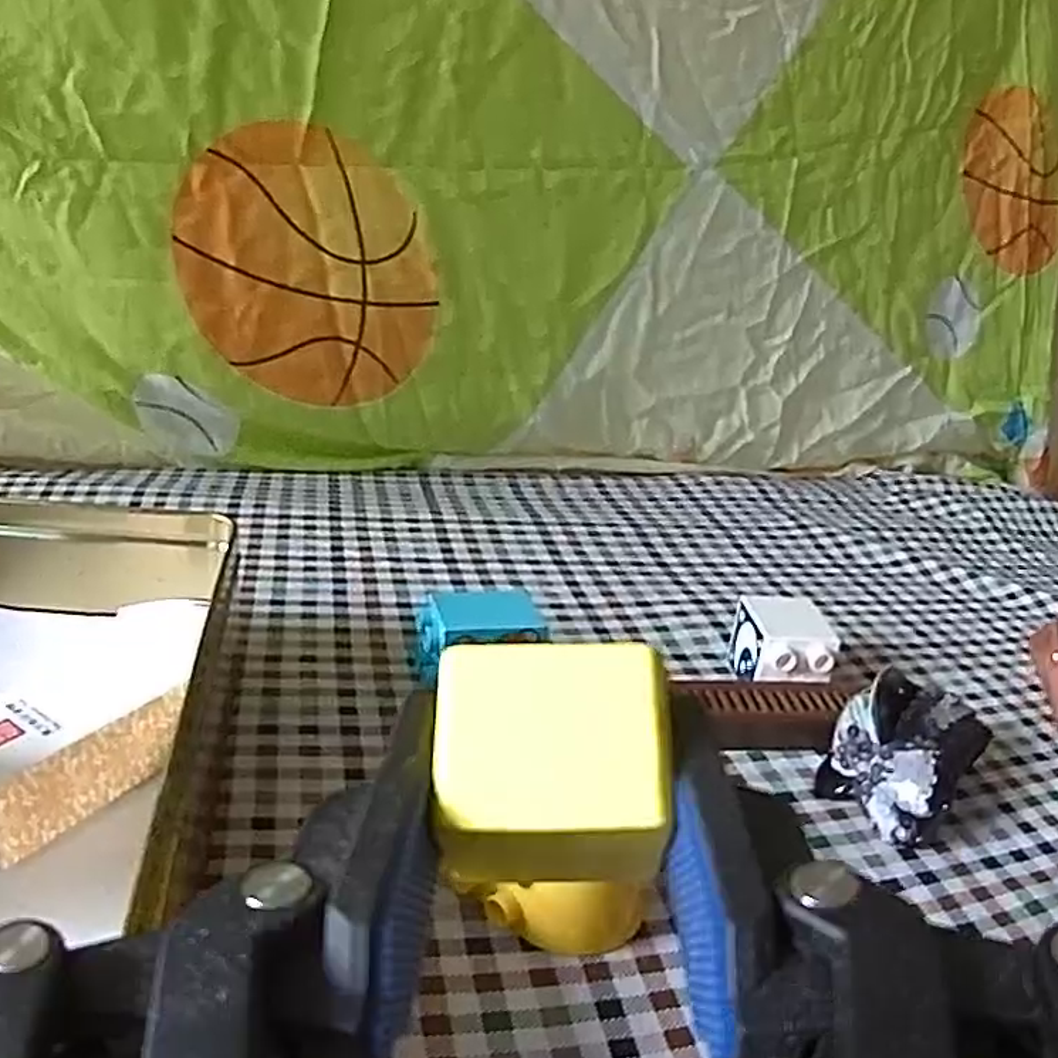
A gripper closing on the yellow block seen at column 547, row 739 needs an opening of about 2.8 centimetres.
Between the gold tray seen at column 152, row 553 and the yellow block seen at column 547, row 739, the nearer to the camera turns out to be the yellow block.
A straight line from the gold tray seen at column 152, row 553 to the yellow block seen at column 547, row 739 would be 24.7 centimetres long.
